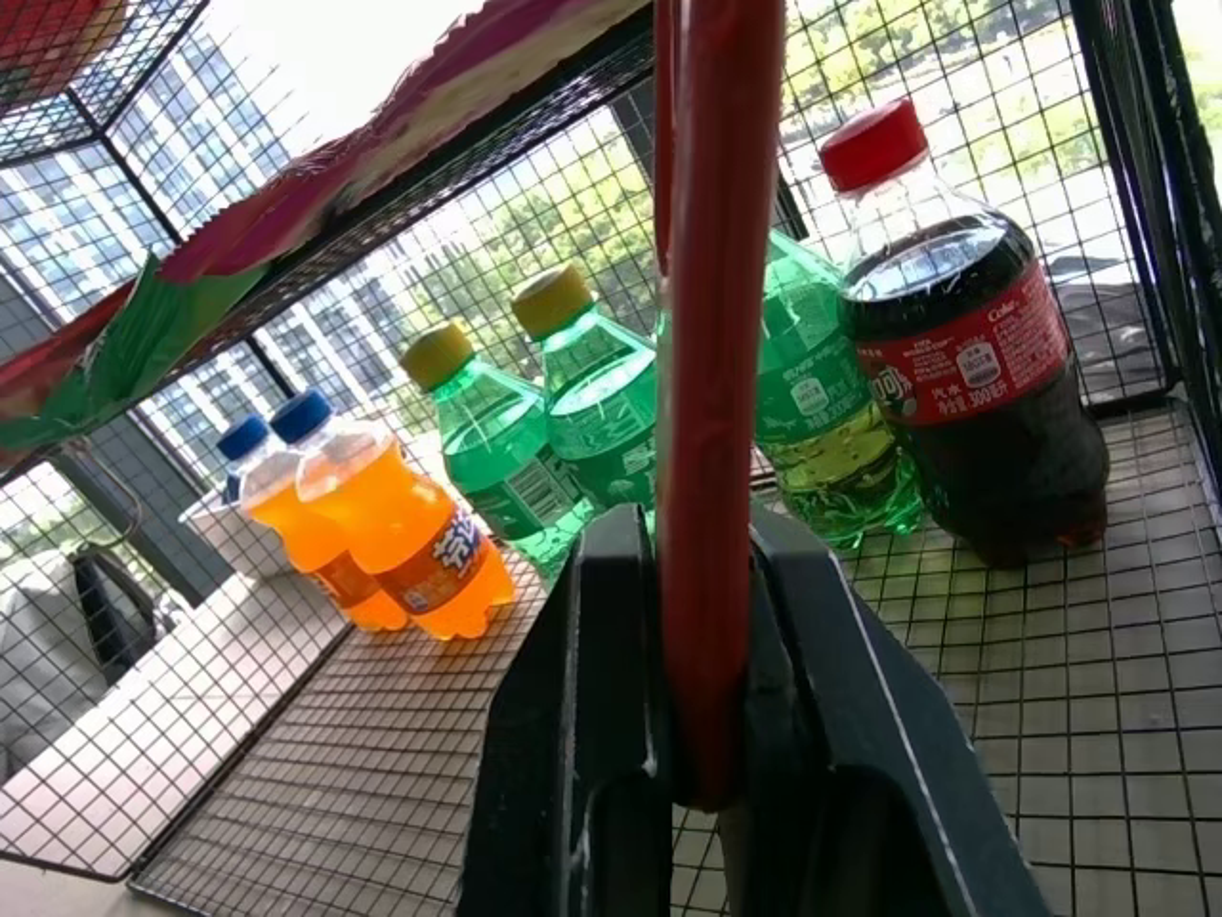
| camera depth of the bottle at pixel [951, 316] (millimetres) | 223 |
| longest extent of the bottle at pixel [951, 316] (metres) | 0.151 |
